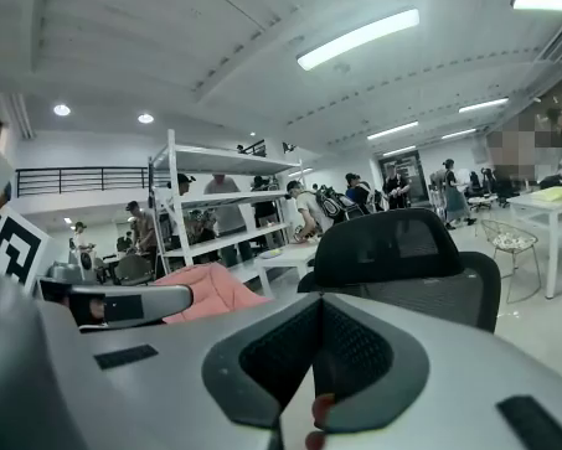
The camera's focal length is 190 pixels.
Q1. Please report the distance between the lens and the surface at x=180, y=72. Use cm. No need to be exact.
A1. 170

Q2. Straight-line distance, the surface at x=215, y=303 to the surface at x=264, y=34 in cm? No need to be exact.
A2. 246

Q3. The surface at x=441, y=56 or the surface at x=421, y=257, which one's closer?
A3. surface at x=421, y=257

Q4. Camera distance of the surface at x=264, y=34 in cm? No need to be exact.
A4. 129

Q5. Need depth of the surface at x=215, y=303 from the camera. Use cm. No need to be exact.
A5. 146

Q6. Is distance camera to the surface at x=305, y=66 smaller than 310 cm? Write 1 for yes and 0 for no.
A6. 1

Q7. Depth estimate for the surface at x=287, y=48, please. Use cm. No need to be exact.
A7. 157

